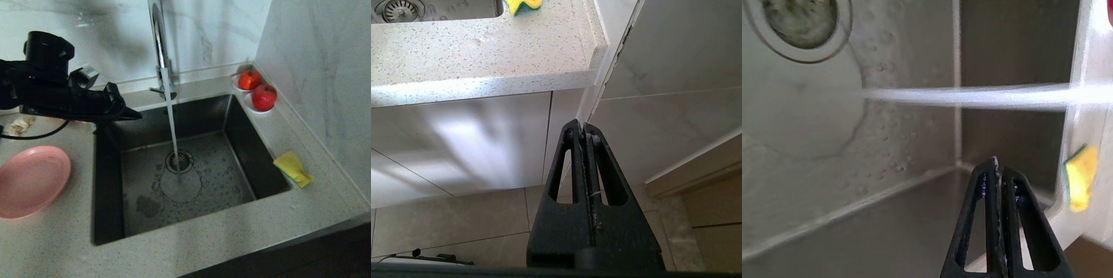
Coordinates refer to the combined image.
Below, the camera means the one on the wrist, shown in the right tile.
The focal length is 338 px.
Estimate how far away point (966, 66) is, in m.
0.550
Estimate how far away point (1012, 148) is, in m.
0.548
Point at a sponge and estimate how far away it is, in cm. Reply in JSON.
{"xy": [1080, 176], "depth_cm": 50.7}
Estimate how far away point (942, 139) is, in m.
0.584
